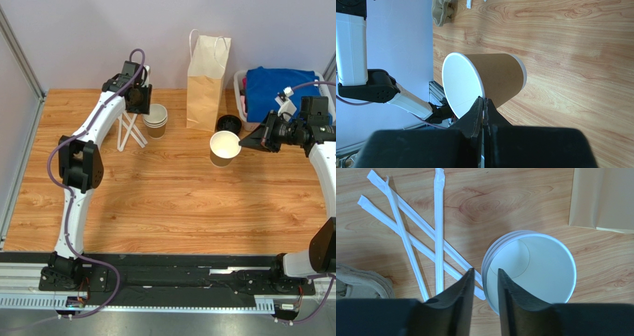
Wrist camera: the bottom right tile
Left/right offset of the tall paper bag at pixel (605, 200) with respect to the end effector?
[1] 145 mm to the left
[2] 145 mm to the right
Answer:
2
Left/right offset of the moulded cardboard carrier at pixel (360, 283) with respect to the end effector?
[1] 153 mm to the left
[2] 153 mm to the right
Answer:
1
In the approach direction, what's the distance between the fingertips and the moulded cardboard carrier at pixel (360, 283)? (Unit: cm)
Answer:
0.6 cm.
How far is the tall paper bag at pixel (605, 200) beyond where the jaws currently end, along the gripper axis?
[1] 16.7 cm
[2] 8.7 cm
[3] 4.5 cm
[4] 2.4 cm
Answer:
2
